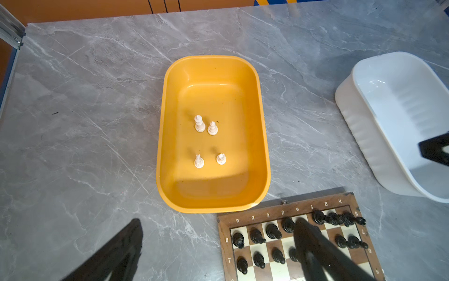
In the tool frame, the up-or-down offset from the tool line to the yellow tub @ (213, 58) is 8 centimeters up.
Along the tool axis, the board @ (259, 216) sits beyond the tool tip by 11 centimeters.
To be in line with the board @ (259, 216), the fingertips should slide 7 centimeters right.
The along-axis distance from the fingertips to the yellow tub @ (213, 58) works out to 25 centimeters.
